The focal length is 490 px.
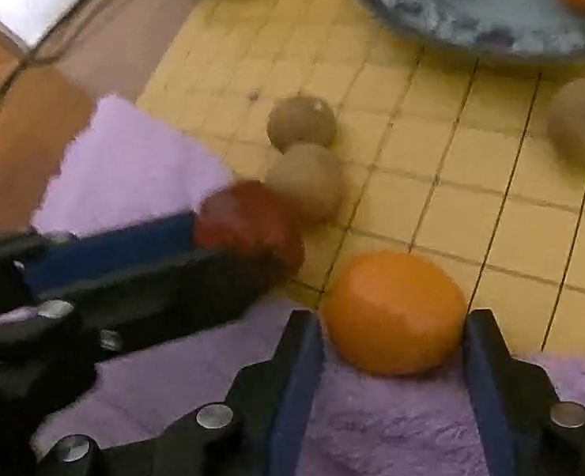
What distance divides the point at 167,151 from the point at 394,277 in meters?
0.14

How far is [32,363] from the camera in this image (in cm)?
8.2

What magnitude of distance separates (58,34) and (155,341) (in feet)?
1.43

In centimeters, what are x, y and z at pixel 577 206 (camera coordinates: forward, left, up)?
(12.1, -8.0, 0.8)

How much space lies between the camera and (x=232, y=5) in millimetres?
250

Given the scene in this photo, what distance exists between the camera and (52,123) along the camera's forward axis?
1.100 ft

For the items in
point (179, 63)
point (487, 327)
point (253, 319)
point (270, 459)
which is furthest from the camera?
point (179, 63)

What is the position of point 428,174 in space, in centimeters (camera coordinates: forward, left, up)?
(15.1, -4.3, 2.0)

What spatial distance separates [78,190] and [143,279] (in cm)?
17.4

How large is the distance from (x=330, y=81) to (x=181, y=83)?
95 mm

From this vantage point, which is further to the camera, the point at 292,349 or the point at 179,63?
the point at 179,63

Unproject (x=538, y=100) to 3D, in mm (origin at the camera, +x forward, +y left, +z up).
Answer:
(138, -79, 44)

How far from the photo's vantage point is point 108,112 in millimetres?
266

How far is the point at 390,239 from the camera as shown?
0.492 ft

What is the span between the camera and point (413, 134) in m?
0.16

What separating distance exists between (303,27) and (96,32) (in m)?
0.24

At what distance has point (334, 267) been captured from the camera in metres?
0.16

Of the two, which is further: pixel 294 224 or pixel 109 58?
pixel 109 58

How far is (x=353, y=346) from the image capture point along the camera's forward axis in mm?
116

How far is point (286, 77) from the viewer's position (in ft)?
0.67

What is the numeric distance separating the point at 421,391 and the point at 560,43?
115 millimetres

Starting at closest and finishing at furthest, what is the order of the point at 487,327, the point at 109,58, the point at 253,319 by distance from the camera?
the point at 487,327, the point at 253,319, the point at 109,58

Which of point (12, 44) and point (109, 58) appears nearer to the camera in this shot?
point (109, 58)
